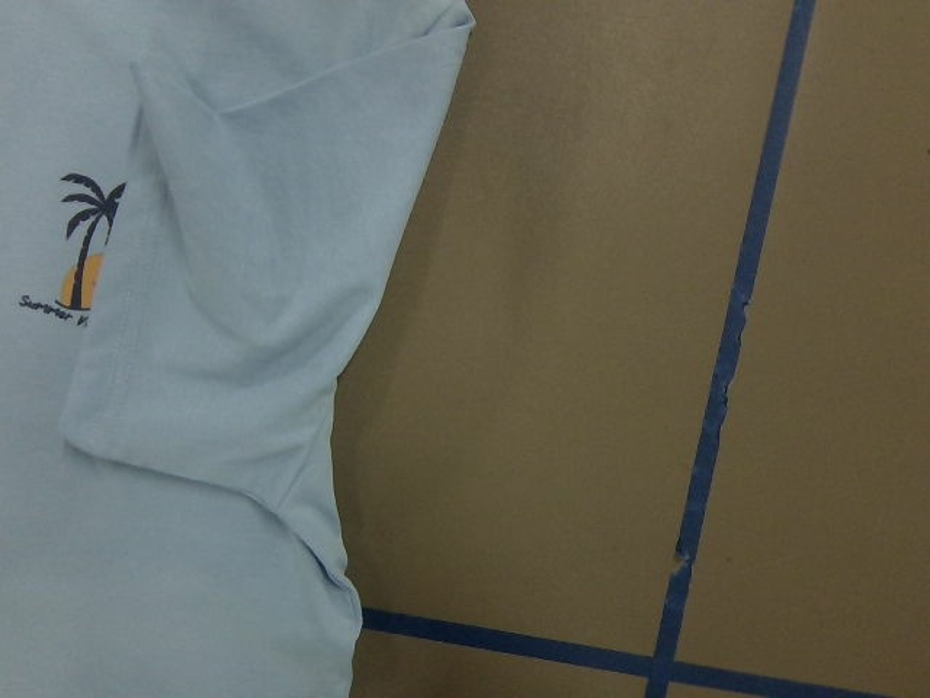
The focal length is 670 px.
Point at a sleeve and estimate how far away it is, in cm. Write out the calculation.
Position in the image: (266, 207)
Endpoints: (123, 197), (388, 270)
Span in pixels = sqrt((388 - 123)^2 + (270 - 197)^2) = 275 px
Real span ≈ 12.2 cm
Distance from the camera = focal length * real span / span in pixels = 670 * 12.2 / 275 = 29.7 cm
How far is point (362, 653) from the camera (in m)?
0.306
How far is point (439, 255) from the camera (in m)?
0.307
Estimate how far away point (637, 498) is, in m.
0.312
